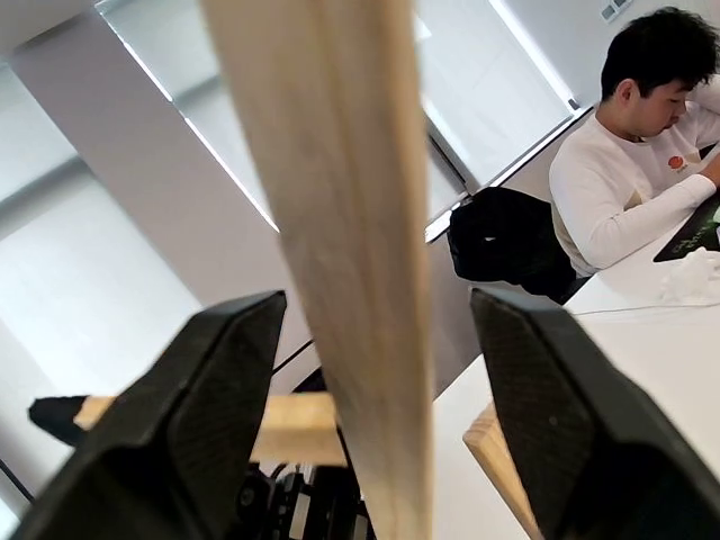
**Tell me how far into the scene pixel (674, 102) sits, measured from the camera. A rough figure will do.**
About 80 cm

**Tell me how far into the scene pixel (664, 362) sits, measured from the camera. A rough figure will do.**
About 46 cm

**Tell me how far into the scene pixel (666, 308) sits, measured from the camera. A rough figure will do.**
About 55 cm

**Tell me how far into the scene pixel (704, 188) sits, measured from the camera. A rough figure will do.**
About 73 cm

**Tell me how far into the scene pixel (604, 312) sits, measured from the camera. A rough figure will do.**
About 65 cm

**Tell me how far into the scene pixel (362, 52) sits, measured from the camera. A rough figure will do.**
About 6 cm

